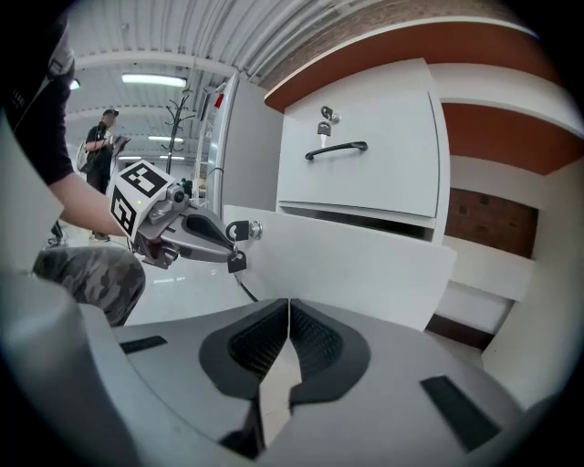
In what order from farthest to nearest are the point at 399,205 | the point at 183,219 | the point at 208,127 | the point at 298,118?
the point at 208,127
the point at 298,118
the point at 183,219
the point at 399,205

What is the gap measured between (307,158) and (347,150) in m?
0.08

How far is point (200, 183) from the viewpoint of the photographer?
6.067 feet

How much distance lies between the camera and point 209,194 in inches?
41.13

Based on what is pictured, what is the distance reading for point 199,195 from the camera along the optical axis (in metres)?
1.87

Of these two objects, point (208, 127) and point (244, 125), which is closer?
point (244, 125)

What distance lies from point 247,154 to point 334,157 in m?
1.00

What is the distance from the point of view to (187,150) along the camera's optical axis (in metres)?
4.82

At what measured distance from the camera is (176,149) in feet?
14.02

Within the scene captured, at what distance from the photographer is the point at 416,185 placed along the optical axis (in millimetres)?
130

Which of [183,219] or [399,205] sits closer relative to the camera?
[399,205]

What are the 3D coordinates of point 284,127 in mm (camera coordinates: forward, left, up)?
(309, 16, 273)

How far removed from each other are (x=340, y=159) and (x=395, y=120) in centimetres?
10.1

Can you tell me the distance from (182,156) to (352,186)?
7.58 metres

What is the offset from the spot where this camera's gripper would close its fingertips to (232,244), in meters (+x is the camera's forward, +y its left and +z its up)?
(0.090, 0.080, 0.034)

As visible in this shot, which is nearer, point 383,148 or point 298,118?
point 383,148

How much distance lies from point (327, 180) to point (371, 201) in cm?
8.6

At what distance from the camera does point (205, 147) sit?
6.533 ft

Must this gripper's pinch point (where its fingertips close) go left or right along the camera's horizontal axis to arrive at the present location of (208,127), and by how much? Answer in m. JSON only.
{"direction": "left", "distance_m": 1.273}

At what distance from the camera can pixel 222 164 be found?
34.65 inches

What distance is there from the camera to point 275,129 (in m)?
1.07

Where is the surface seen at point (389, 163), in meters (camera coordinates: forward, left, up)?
(0.151, -0.132, 0.091)

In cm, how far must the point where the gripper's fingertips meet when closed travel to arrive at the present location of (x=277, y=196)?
27.2

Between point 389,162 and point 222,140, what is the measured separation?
3.563 ft

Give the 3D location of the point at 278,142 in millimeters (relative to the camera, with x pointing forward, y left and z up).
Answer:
(1136, 106, 818)

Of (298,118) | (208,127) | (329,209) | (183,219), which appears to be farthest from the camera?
(208,127)
